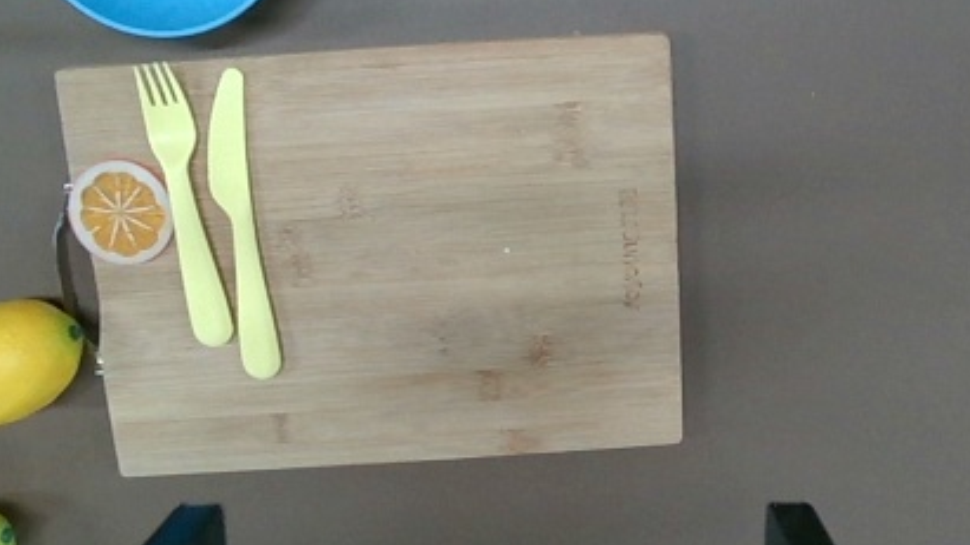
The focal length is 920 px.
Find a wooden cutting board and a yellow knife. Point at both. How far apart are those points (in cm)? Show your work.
Wooden cutting board: at (466, 201), depth ≈ 50.4 cm
Yellow knife: at (225, 138), depth ≈ 49.0 cm
Difference across the image ≈ 13.3 cm
Depth difference = 50.4 − 49.0 = 1.4 cm
Total distance = √(difference across the image² + depth difference²) = √(13.3² + 1.4²) = 13.4 cm
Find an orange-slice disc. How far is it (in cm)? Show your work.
Position in the image: (119, 201)
Edge pixels: (120, 161), (120, 263)
Apparent size = 263 − 161 = 102 px
Physical size ≈ 5.6 cm
Distance from the camera = focal length × physical size / apparent size = 920 × 5.6 / 102 = 50.5 cm
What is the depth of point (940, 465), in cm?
55.4
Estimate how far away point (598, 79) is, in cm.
49.4
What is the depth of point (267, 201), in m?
0.50
